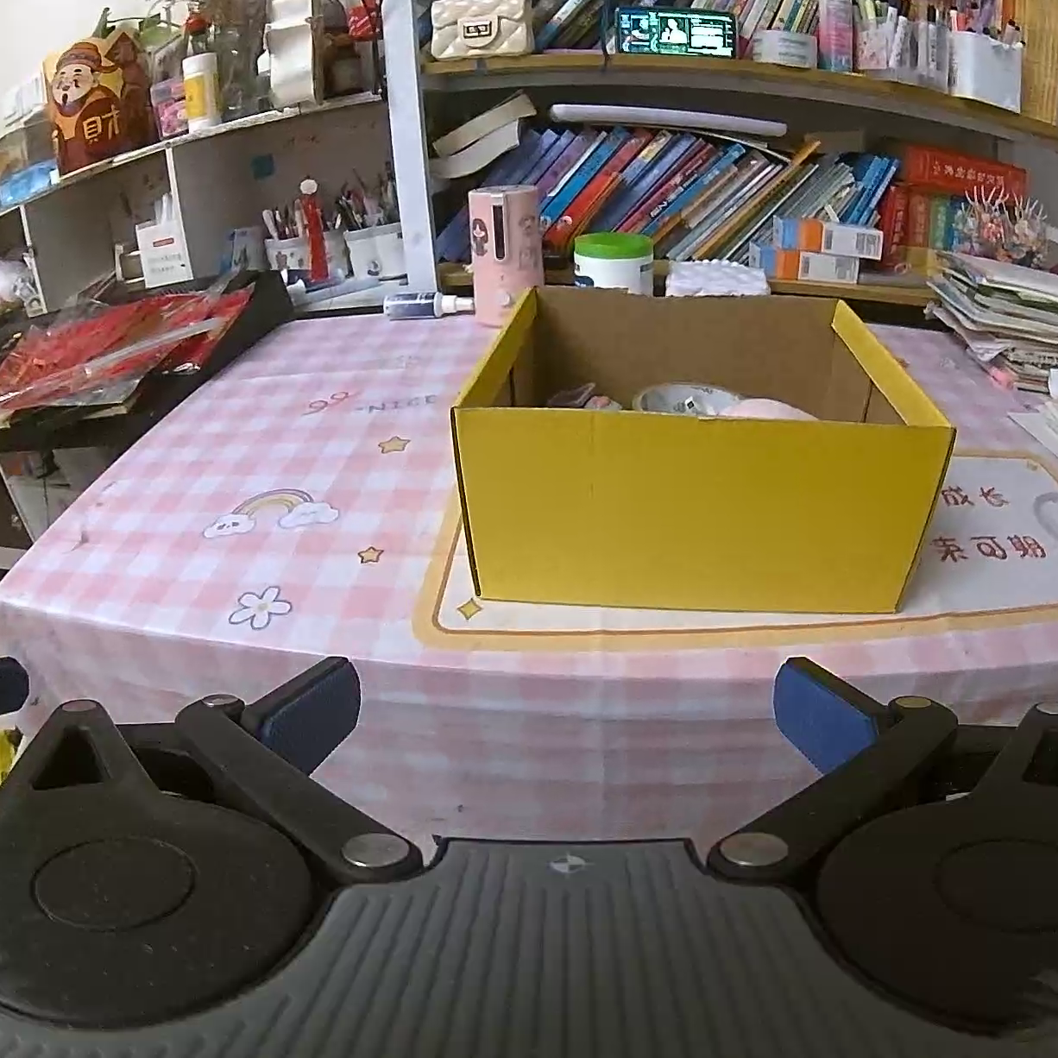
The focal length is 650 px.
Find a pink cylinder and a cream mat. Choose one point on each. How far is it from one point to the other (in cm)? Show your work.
Pink cylinder: pixel (505, 255), depth ≈ 68.9 cm
Cream mat: pixel (1018, 584), depth ≈ 34.1 cm
Gap across the image ≈ 49.3 cm
Depth gap = 68.9 − 34.1 = 34.8 cm
Total distance = √(gap across the image² + depth gap²) = √(49.3² + 34.8²) = 60.3 cm
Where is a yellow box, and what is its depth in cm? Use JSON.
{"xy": [703, 514], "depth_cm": 30.4}
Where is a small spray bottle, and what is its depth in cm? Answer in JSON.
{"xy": [427, 306], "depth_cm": 77.2}
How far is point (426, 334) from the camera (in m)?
0.73
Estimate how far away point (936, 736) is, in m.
0.07
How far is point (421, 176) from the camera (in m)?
0.71
